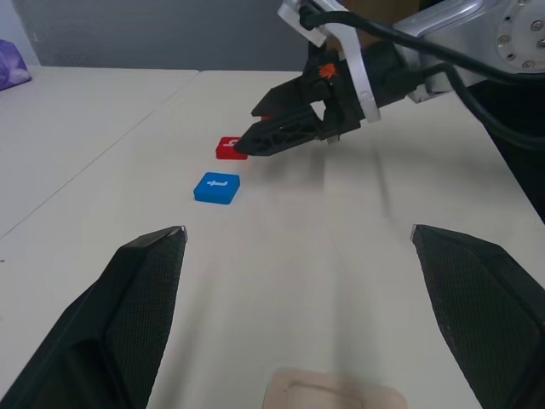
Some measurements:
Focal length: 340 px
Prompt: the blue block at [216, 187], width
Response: Looks like 1.3 inches.

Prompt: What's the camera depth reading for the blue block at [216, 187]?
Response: Roughly 10.9 inches.

